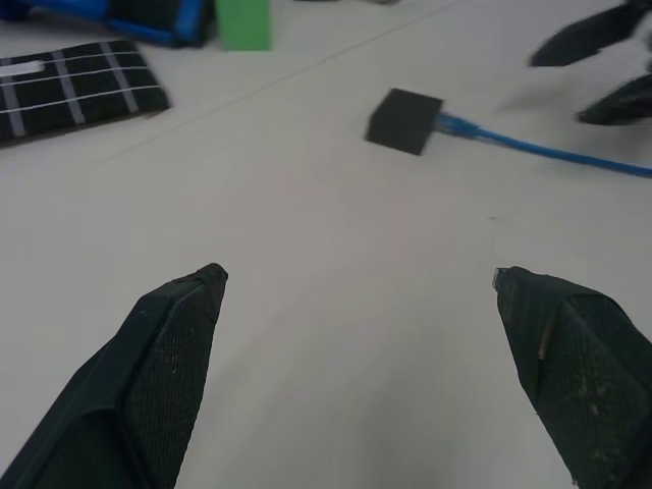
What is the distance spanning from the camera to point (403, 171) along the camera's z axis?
0.270m

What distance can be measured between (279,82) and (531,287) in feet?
1.041

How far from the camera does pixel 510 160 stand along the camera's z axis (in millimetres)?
287

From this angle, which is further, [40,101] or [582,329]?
[40,101]

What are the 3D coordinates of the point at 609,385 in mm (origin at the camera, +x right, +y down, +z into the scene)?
(44, 21, 61)

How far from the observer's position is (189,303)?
0.260 ft

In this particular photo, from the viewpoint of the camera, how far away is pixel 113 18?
387 millimetres

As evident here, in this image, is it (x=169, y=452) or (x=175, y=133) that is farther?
(x=175, y=133)

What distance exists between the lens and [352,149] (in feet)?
0.933

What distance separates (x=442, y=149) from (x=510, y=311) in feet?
0.720

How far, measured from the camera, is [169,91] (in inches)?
12.99

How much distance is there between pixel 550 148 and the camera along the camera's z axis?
30.0cm

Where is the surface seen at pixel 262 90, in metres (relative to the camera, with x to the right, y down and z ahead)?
(-0.054, -0.132, 0.337)

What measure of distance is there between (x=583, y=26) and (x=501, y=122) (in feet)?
0.271

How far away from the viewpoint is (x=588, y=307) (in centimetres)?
6.9

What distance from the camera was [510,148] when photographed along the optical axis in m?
0.298

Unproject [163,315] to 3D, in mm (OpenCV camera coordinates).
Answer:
(-29, 12, 71)

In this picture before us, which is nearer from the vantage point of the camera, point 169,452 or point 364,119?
point 169,452

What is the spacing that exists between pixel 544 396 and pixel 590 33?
317mm

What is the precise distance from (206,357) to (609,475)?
0.077 m

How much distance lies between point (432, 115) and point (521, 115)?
0.082 metres
